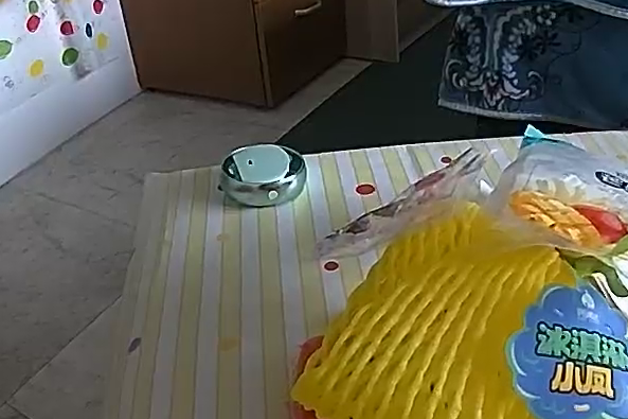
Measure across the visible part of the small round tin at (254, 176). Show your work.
Actual span ≈ 6.7 cm
Endpoints: (219, 176), (306, 176)
Apparent span = 306 - 219 = 87 px
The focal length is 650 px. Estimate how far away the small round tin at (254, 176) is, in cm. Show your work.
Distance from the camera = focal length * actual span / apparent span = 650 * 6.7 / 87 = 50.1 cm
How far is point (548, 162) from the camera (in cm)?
29.2
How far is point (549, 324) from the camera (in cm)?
23.9
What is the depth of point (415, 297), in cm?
26.7
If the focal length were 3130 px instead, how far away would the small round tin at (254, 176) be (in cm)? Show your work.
Distance from the camera = focal length * actual span / apparent span = 3130 * 6.7 / 87 = 241.0 cm
